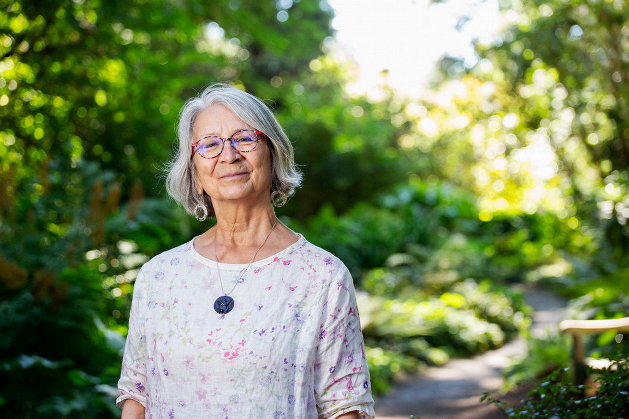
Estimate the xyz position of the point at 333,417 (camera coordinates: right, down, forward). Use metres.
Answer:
(0.06, 0.62, 1.74)

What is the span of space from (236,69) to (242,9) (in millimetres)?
10461

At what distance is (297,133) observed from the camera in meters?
16.5

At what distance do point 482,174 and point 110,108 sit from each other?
17335mm

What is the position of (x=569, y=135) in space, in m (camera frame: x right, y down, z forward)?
(6.06, -1.76, 13.86)

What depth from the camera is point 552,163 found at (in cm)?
1844

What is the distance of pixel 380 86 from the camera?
2350cm

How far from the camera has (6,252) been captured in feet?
15.1

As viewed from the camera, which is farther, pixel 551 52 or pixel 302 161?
pixel 302 161

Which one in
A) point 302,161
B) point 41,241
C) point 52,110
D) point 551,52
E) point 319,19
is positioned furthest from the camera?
point 319,19

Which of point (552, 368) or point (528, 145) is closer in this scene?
point (552, 368)

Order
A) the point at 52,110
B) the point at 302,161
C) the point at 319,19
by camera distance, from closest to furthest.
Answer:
the point at 52,110 → the point at 302,161 → the point at 319,19

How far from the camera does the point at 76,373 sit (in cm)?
365

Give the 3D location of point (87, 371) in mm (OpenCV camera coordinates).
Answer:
(-1698, 1212, 4371)

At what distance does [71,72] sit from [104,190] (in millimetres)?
1500

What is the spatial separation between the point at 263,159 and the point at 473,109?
1937 cm

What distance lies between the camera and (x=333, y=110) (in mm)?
17547

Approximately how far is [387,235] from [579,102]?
16.9 ft

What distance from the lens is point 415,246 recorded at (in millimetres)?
12352

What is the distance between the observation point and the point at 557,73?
494 inches

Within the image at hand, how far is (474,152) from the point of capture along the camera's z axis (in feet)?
77.6

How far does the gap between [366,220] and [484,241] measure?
340cm

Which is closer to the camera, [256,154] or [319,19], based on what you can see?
[256,154]
